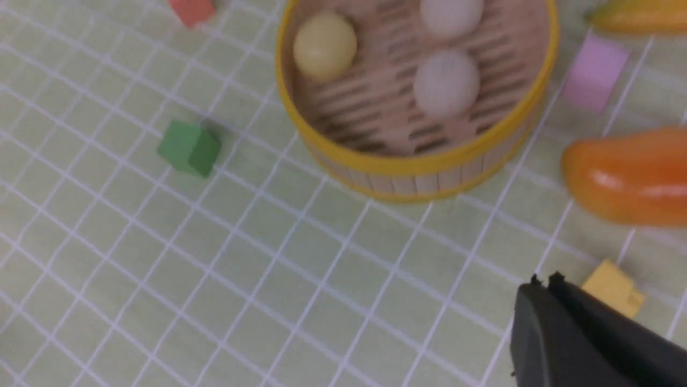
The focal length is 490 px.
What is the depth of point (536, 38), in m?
0.387
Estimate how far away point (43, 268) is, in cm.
48.4
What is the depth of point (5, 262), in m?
0.497
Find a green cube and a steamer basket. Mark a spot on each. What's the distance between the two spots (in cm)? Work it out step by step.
Green cube: at (189, 145), depth ~ 44.5 cm
Steamer basket: at (406, 157), depth ~ 39.2 cm
Offset in the image plane ~ 19.3 cm
Depth offset = 44.5 - 39.2 = 5.3 cm
Distance = sqrt(offset in the image plane**2 + depth offset**2) = sqrt(19.3**2 + 5.3**2) = 20.0 cm
